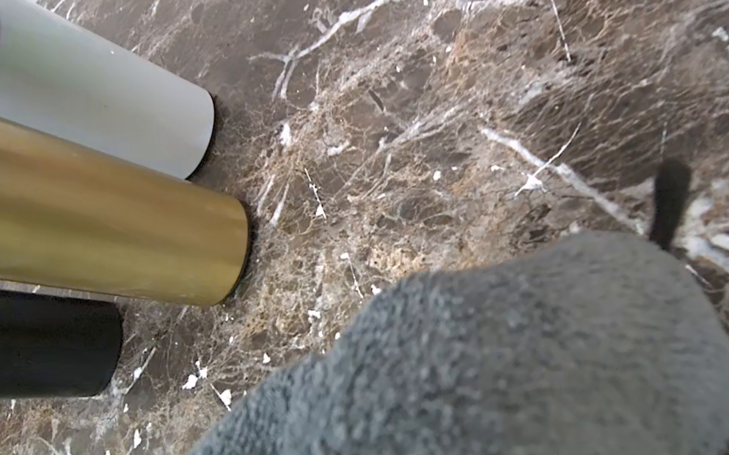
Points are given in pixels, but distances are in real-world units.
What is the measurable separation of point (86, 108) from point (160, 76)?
0.161 ft

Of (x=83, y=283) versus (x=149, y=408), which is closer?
(x=83, y=283)

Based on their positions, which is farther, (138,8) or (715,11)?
(138,8)

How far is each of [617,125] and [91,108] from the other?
0.276 meters

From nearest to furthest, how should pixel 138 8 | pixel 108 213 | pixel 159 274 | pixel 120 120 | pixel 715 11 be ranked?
pixel 715 11 < pixel 108 213 < pixel 159 274 < pixel 120 120 < pixel 138 8

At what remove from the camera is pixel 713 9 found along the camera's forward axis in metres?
0.155

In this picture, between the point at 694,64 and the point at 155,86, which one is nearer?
the point at 694,64

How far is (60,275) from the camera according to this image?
23.8 centimetres

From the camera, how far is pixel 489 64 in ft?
0.697

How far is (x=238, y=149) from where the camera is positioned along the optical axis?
1.075 feet

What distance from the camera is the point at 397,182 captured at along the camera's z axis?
9.19 inches

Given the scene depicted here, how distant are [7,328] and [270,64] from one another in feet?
0.711

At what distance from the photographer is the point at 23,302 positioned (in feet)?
1.115

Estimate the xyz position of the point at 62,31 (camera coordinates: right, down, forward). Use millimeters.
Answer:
(-158, -97, 291)

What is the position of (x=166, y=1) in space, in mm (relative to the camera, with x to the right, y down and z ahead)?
(-161, -176, 446)

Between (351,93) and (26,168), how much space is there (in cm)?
14.5

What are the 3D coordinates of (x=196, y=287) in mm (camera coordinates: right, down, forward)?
(-88, 31, 279)

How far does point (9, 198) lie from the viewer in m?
0.213

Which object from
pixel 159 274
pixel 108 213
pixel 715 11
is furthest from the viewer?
pixel 159 274

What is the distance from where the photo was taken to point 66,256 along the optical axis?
0.765ft

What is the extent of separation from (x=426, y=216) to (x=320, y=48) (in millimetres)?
131

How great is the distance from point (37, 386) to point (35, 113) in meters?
0.162

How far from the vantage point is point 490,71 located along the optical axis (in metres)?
0.212
